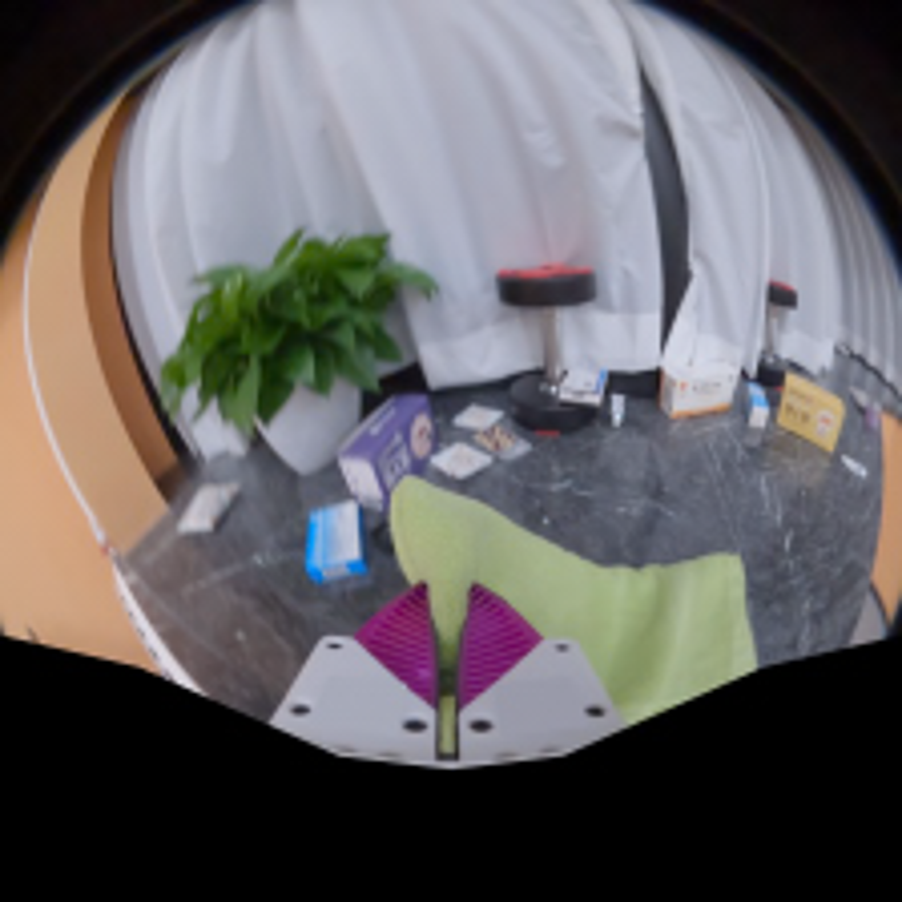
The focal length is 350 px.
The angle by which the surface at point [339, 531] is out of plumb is 89°.
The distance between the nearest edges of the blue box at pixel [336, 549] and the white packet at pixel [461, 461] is 14 centimetres.
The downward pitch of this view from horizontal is 34°.
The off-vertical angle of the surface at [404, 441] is 5°.
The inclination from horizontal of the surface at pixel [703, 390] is 81°.
